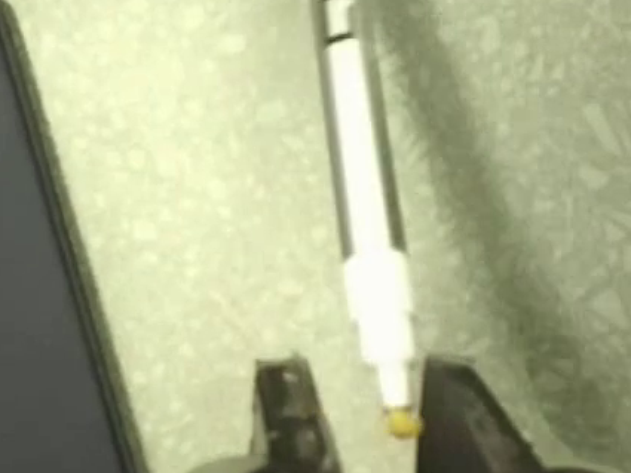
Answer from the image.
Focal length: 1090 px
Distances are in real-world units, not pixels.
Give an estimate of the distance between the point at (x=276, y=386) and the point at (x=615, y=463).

Close to 90 mm.

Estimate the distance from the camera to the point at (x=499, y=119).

I'd say 222 mm.

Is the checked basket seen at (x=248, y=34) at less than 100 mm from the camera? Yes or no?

There isn't a checked basket in this view.

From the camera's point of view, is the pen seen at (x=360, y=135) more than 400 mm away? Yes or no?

no

